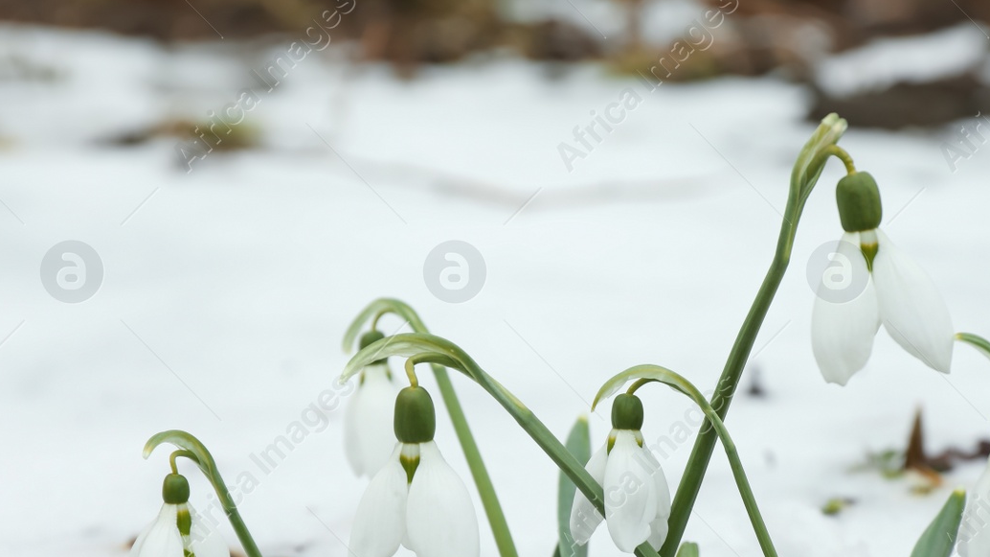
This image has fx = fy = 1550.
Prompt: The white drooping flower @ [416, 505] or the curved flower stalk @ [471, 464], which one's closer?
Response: The white drooping flower is in front.

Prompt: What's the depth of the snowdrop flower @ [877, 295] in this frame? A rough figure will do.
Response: The depth is 0.23 m.

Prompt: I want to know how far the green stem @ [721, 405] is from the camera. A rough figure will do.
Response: It's 0.26 m away.

